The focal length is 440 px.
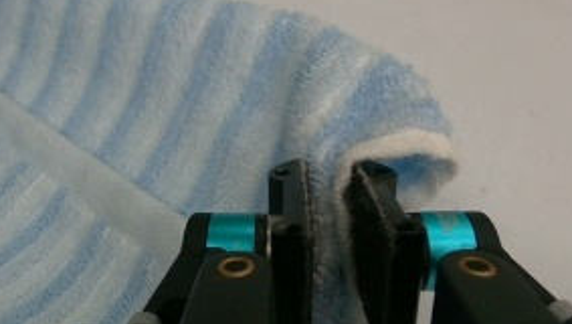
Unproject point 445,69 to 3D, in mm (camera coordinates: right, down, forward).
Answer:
(60, -35, 168)

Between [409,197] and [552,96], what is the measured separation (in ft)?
0.265

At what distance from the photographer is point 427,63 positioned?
0.170 metres

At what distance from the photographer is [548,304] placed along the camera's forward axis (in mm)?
63

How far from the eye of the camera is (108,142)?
131 millimetres

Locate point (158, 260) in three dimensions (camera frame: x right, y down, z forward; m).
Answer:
(-0.031, 0.024, 0.107)

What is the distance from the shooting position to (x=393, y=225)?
0.076 metres

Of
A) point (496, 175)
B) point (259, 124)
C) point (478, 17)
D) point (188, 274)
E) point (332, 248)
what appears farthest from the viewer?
point (478, 17)

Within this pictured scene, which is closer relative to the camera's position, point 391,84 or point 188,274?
point 188,274

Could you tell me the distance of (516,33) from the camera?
0.178m

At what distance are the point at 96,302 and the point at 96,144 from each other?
5.2cm

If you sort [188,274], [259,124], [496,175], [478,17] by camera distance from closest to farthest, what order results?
[188,274]
[259,124]
[496,175]
[478,17]

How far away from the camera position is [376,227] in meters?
0.080

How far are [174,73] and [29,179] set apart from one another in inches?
2.14

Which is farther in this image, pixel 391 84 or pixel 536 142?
pixel 536 142

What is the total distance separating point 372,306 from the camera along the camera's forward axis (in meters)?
0.081

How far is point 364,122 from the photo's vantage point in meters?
0.103

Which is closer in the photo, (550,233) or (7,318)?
(7,318)

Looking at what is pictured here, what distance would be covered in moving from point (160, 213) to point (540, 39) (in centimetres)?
15.9

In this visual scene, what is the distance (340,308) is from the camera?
8.7 centimetres

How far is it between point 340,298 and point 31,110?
126 mm

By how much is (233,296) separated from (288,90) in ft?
0.209

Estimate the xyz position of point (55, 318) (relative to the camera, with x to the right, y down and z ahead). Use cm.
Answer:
(-5.3, 3.6, 9.8)
